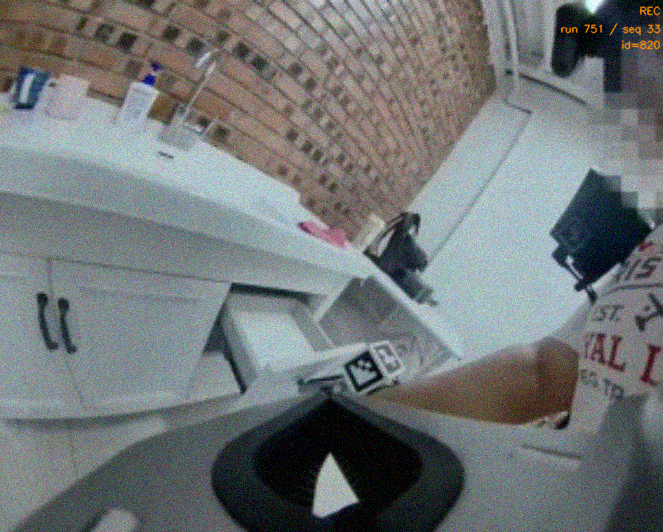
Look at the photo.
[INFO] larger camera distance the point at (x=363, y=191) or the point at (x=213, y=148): the point at (x=363, y=191)
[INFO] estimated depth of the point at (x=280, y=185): 0.866m
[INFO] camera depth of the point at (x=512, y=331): 1.002m
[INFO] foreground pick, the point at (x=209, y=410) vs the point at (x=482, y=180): the point at (x=209, y=410)
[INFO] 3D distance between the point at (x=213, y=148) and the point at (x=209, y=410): 0.984m
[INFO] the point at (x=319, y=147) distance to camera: 0.889m
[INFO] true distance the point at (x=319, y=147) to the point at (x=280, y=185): 0.256m
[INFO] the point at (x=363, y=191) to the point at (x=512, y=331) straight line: 1.288m
